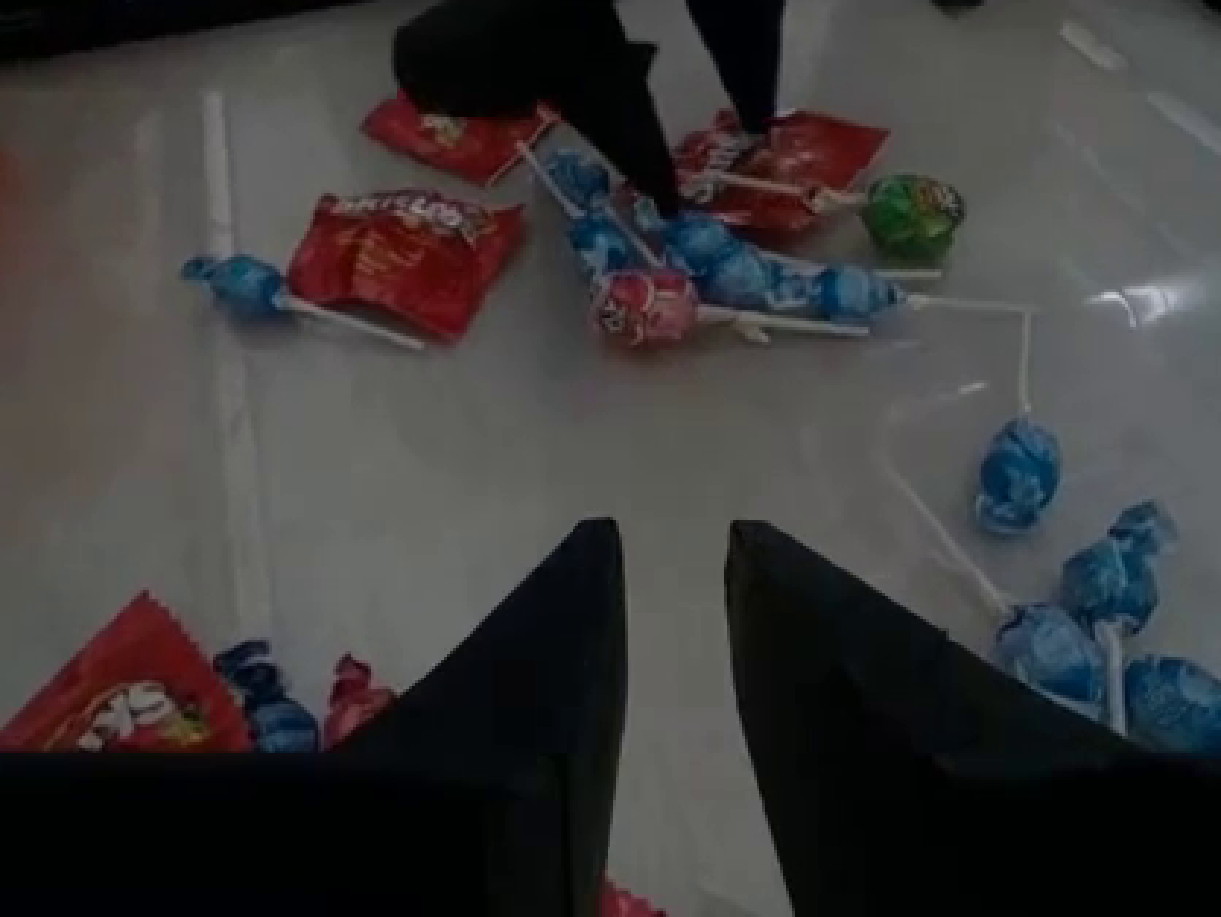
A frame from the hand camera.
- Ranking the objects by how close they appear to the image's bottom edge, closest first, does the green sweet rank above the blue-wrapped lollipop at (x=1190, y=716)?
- No
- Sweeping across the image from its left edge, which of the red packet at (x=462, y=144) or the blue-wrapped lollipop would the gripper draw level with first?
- The red packet
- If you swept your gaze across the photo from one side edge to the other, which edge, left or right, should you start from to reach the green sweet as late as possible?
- Left
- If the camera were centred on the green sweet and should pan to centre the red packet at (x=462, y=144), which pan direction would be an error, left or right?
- Right
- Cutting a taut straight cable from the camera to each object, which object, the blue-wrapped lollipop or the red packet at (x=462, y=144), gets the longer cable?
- The red packet
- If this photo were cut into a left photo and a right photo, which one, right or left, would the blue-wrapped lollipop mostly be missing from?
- Left
